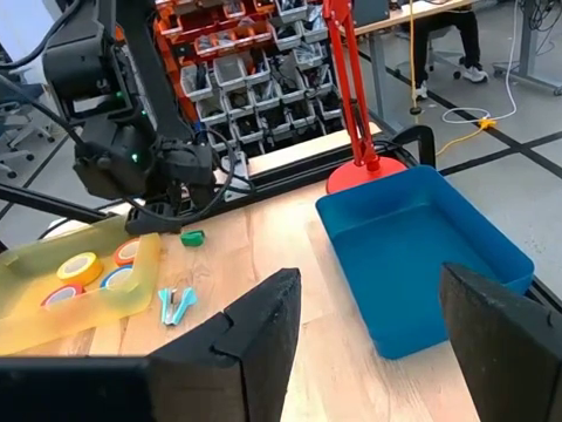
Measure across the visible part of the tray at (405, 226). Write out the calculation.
True size ≈ 19.5 cm
Opposite edges: (349, 283), (490, 223)
Size in pixels = √((490 − 349)² + (283 − 223)²) = 153 px
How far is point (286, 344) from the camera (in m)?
0.09
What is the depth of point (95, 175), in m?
0.40
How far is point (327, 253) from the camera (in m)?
0.57
